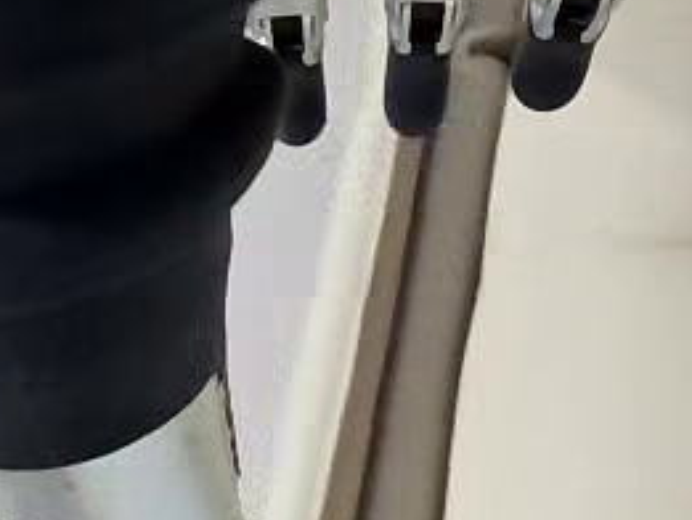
depth at the point at 661,248 (millimeters): 445
the point at 361,417 depth (from camera) (millimeters): 495
the point at 208,364 distance from viewpoint (millimeters): 73
point-to-point distance the point at 208,364–the point at 340,505 (millimeters): 427
measured distance the point at 664,258 to the point at 361,417 (millimeters): 196
